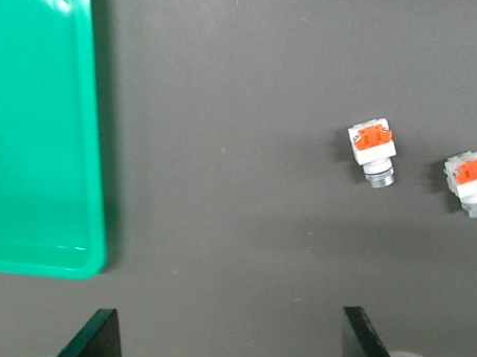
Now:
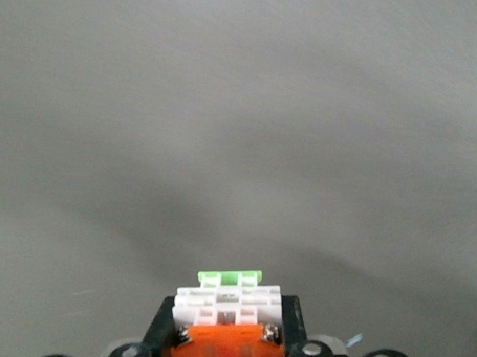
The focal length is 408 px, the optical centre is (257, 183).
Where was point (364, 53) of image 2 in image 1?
[424, 47]
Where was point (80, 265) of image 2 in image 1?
[307, 217]
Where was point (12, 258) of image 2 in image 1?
[266, 229]
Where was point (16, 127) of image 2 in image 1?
[257, 152]
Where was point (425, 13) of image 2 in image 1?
[446, 18]
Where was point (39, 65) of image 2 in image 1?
[264, 115]
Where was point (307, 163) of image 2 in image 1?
[415, 111]
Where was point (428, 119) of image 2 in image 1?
[467, 65]
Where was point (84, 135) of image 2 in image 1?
[295, 142]
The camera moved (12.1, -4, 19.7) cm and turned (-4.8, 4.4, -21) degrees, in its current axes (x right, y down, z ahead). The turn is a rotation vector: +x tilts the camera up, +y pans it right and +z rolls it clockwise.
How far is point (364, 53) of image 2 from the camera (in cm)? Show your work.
Same point in image 1: (424, 47)
Lens distortion: small
Corrected for the turn = (424, 47) rotated by (4.8, -4.4, 21) degrees = (436, 77)
Parallax in x = 436 − 364 = 72 px
Pixels from centre = 436 − 257 = 179 px
Depth = (focal length × move right − pixels from centre × move ahead) / parallax = (408 × 12.1 − 179 × 19.7) / 72 = (4936.8 − 3526.3) / 72 = 1410.5 / 72 = 19.6 cm
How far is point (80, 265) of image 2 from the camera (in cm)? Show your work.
Same point in image 1: (307, 217)
Lens distortion: small
Corrected for the turn = (307, 217) rotated by (4.8, -4.4, 21) degrees = (267, 193)
Parallax in x = 267 − 80 = 187 px
Pixels from centre = 267 − 257 = 10 px
Depth = (focal length × move right − pixels from centre × move ahead) / parallax = (408 × 12.1 − 10 × 19.7) / 187 = (4936.8 − 197) / 187 = 4739.8 / 187 = 25.3 cm
